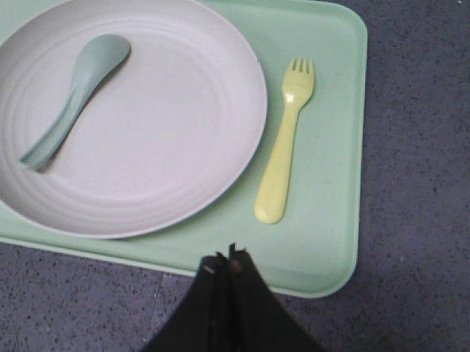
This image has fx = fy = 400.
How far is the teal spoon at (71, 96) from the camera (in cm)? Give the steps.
Real size ~ 13.7 cm
Edges: (22, 164), (116, 35)
Size in pixels = sqrt((116 - 22)**2 + (164 - 35)**2) = 160 px
Depth = focal length * real size / size in pixels = 400 * 13.7 / 160 = 34.2 cm
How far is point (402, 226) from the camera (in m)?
0.296
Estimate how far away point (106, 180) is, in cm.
30.8
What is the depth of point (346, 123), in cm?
33.0
